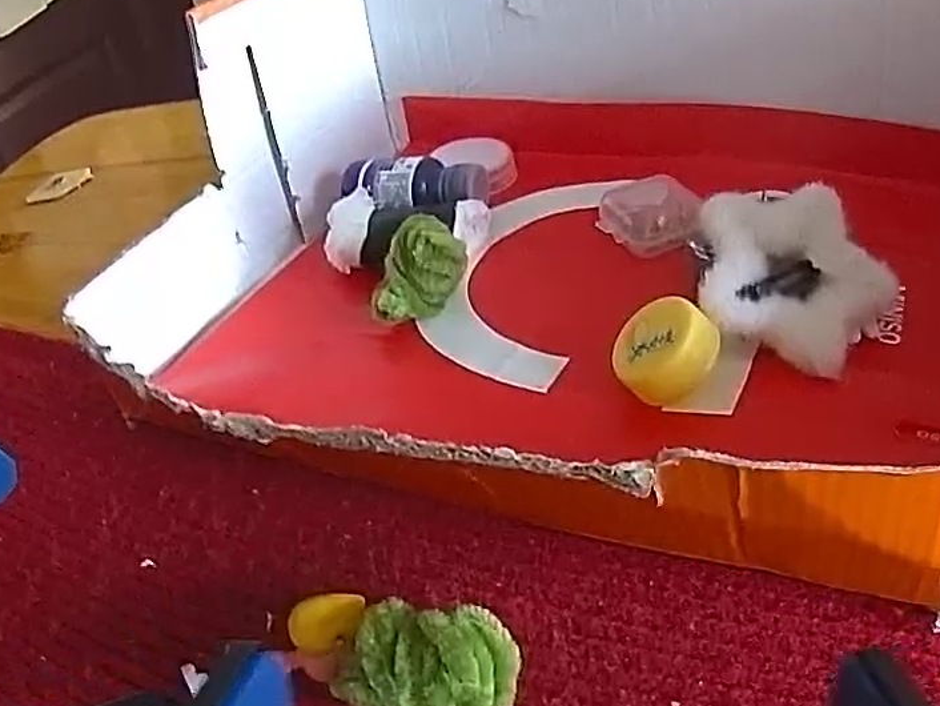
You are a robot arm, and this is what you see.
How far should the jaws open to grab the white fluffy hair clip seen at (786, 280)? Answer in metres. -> 0.062
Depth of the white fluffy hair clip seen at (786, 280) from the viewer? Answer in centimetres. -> 23.5
